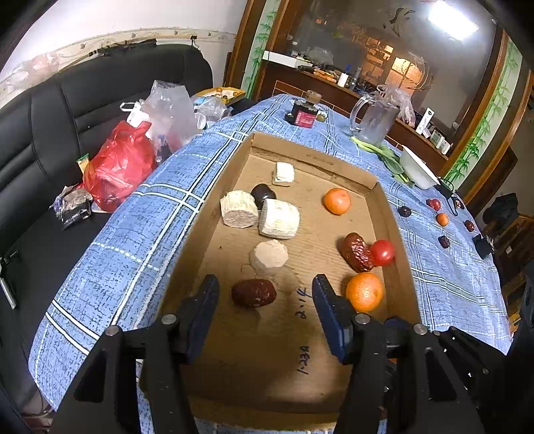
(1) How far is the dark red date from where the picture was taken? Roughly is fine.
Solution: roughly 5 inches
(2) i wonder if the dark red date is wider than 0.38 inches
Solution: yes
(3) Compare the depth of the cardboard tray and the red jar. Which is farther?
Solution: the red jar
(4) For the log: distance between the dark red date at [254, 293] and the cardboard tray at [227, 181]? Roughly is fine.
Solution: roughly 5 inches
